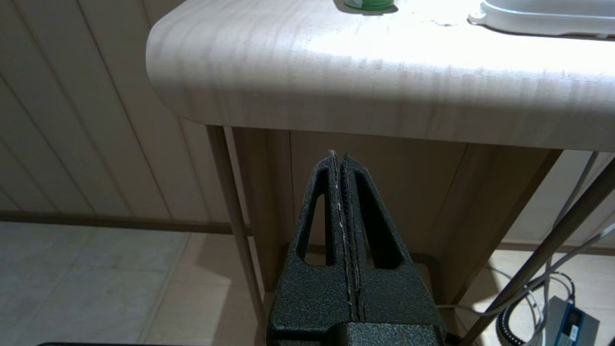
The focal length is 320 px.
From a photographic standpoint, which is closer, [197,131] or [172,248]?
[197,131]

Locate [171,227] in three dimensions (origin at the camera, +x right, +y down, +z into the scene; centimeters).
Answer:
(-41.2, 16.6, 97.9)

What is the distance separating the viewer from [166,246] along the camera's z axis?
95.0 centimetres

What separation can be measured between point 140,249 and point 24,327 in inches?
11.97

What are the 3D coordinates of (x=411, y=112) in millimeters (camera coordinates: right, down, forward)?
(79, -45, 244)

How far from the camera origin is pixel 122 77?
64.1 cm

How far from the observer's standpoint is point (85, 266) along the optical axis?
0.906 meters

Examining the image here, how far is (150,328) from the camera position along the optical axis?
30.54 inches

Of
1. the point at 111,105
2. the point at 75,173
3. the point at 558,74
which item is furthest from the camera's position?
the point at 75,173

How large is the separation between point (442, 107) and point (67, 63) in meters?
0.712

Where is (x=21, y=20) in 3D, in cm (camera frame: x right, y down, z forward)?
(-50.9, -27.2, 57.9)

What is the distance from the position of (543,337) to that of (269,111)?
861mm

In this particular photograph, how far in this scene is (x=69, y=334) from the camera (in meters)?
0.772

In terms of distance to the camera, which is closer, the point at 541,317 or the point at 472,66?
the point at 472,66

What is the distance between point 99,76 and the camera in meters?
0.646

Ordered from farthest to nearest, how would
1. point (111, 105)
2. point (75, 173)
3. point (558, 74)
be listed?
point (75, 173)
point (111, 105)
point (558, 74)

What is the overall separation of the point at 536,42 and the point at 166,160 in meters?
0.755

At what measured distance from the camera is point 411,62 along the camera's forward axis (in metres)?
0.240

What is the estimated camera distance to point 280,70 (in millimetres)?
240

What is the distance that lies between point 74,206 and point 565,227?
116.1cm

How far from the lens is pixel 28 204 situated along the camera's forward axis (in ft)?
3.177

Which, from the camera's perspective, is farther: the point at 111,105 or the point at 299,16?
the point at 111,105

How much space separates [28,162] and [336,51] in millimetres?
959
